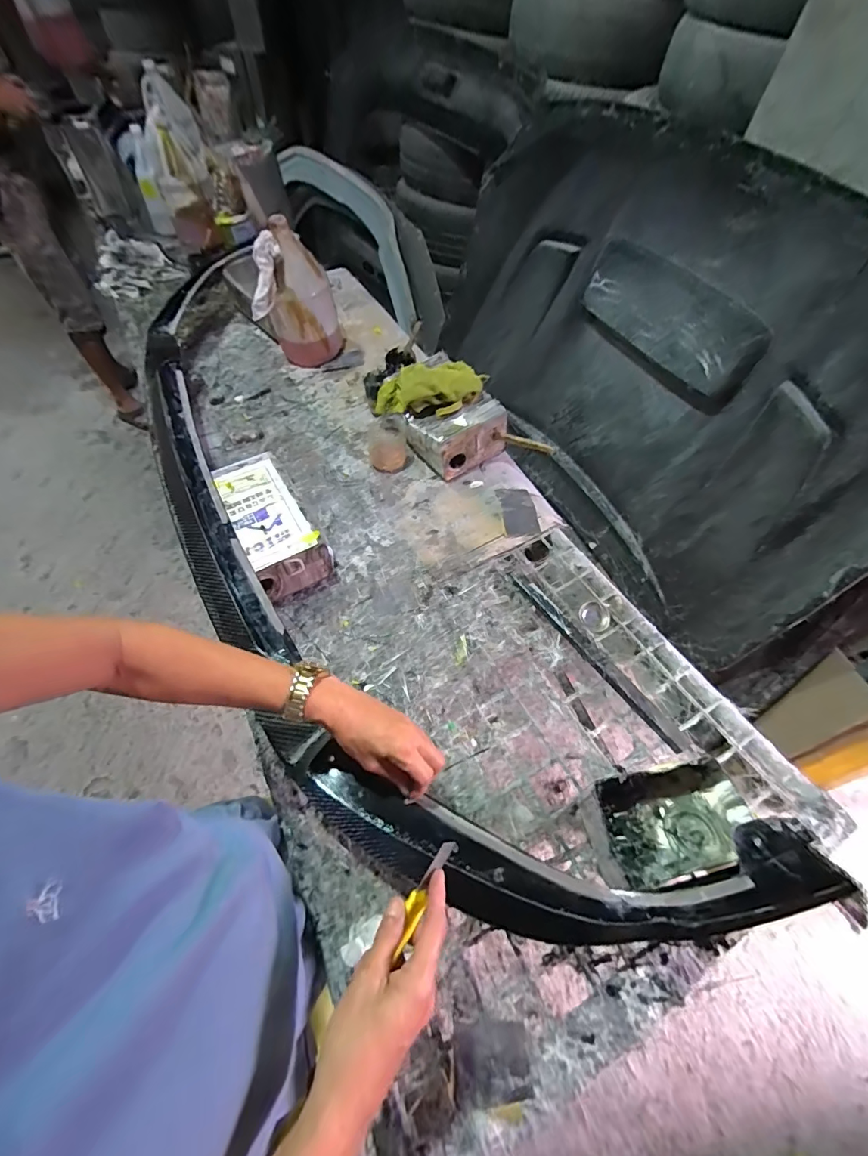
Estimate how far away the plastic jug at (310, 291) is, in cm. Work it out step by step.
Endpoints: (278, 215), (317, 367)
True size ~ 37.2 cm
Apparent size = sqrt((317 - 278)**2 + (367 - 215)**2) = 157 px
Focal length ~ 440 px
Depth = focal length * true size / apparent size = 440 * 37.2 / 157 = 104.3 cm
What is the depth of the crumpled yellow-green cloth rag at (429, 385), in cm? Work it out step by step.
Endpoints: (378, 389), (484, 387)
True size ~ 21.3 cm
Apparent size = sqrt((484 - 378)**2 + (389 - 387)**2) = 106 px
Depth = focal length * true size / apparent size = 440 * 21.3 / 106 = 88.4 cm
